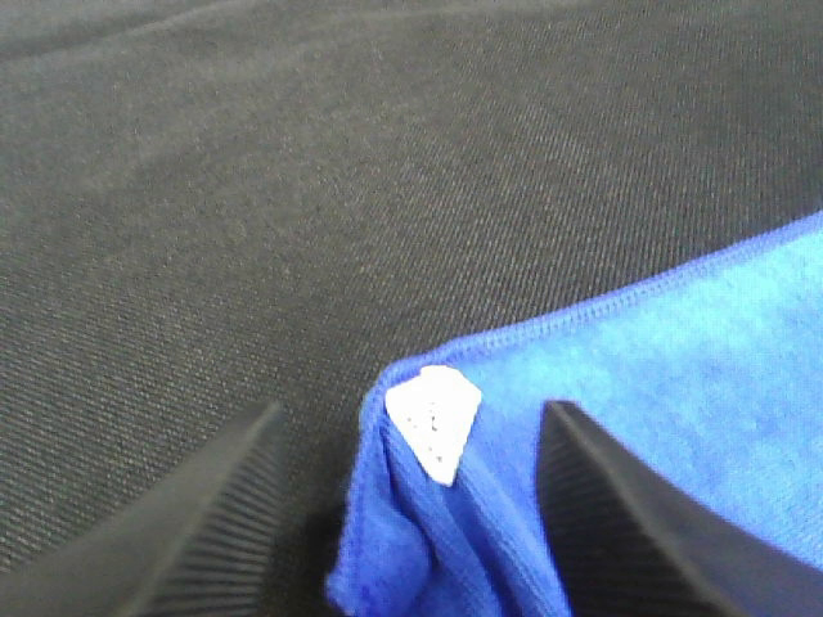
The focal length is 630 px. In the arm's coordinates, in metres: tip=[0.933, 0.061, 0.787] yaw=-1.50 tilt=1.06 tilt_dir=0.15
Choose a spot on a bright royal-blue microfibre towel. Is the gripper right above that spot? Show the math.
Bright royal-blue microfibre towel: at (696, 363)
Spot straight below the gripper: (428, 522)
Gap right in the picture ≈ 0.077 m
Gap up in the picture ≈ 0.046 m
Picture right, in the arm's axes = (cos(yaw), sin(yaw)) = (cos(-1.50), sin(-1.50)) = (0.071, -0.997)
Picture up, in the arm's axes = (-sin(yaw), cos(yaw)) = (0.997, 0.071)
Move = gap right × picture right + gap up × picture up = 0.077 × (0.071, -0.997) + 0.046 × (0.997, 0.071) = (0.051, -0.074) m
Target = tip + move = (0.933, 0.061) + (0.051, -0.074) = (0.984, -0.013) m
Distance to move = √(0.051² + (-0.074)²) = 0.090 m
Lined up (within 0.02 m)? 0.090 ≥ 0.02, so no
